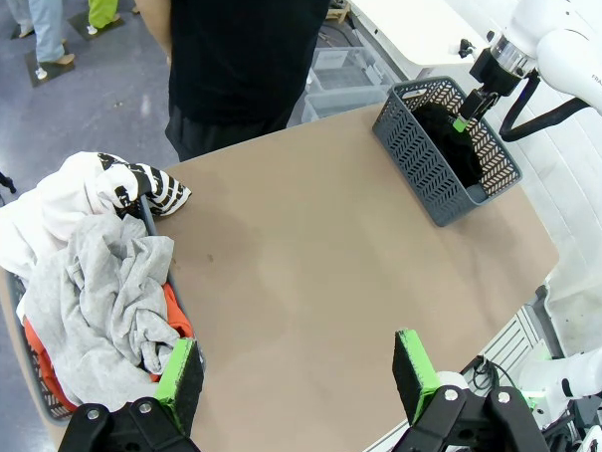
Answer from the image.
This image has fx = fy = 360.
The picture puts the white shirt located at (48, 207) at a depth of 40.0 cm.
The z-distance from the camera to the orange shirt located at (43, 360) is 33.6 cm.
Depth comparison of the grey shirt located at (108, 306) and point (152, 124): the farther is point (152, 124).
